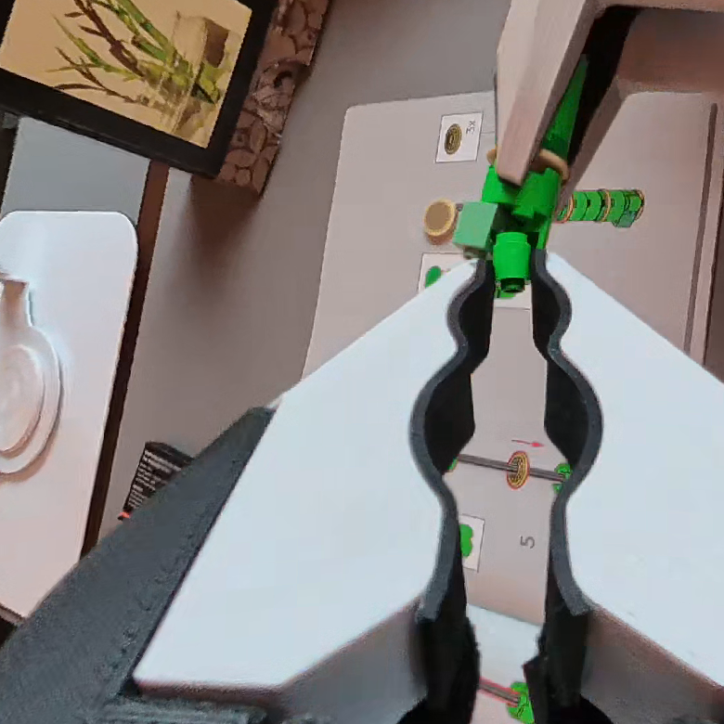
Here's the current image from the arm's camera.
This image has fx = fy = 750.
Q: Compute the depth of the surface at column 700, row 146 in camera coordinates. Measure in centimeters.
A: 22.7
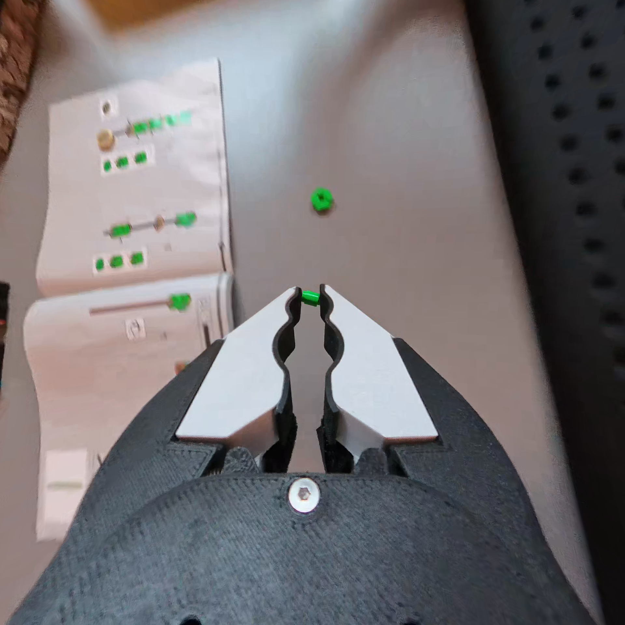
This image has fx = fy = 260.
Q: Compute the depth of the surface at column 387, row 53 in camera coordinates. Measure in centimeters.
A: 20.4
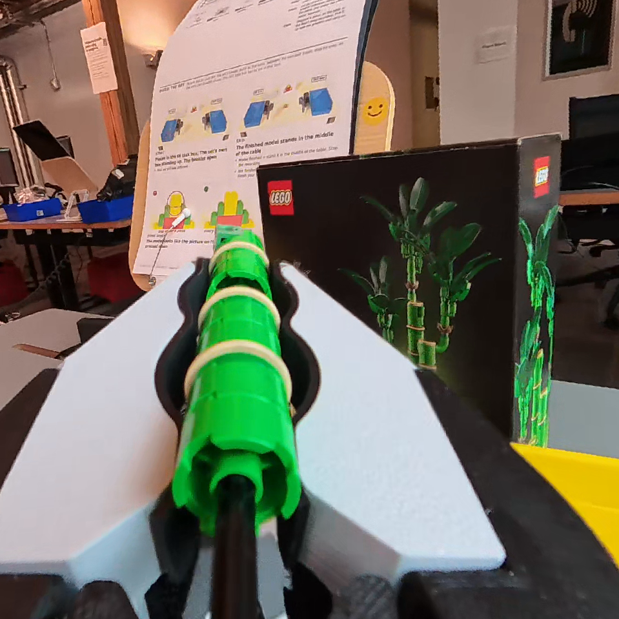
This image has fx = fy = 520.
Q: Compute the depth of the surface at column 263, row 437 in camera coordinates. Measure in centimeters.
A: 6.6
